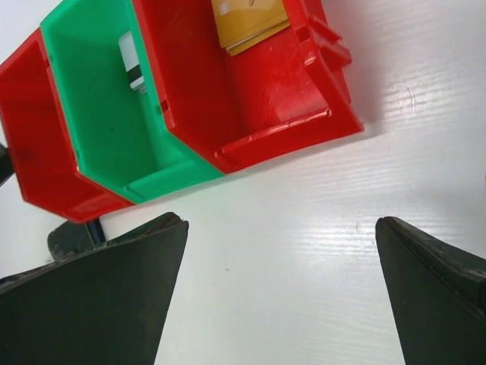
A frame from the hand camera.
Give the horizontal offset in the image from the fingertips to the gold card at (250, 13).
2.6cm to the left, roughly.

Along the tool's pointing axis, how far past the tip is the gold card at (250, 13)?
Around 18.9cm to go.

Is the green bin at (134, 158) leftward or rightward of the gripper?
Left.

